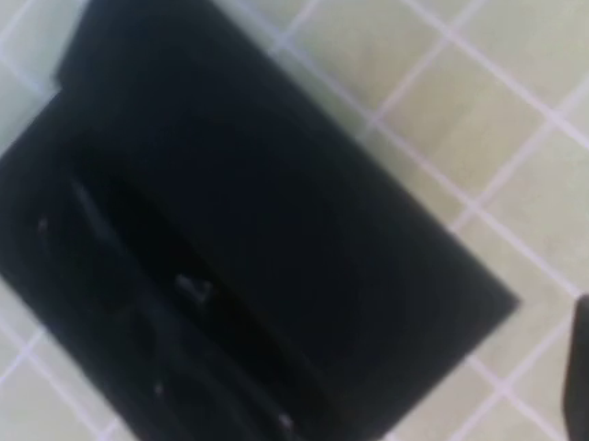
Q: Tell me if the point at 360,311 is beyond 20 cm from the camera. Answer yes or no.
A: Yes.
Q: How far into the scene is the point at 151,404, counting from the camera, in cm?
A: 29.4 cm.
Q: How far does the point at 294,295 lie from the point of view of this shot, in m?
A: 0.276 m.
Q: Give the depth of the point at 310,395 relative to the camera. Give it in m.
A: 0.274 m.
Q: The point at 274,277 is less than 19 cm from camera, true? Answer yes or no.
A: No.
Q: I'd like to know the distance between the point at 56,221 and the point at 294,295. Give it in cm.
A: 9.8 cm.
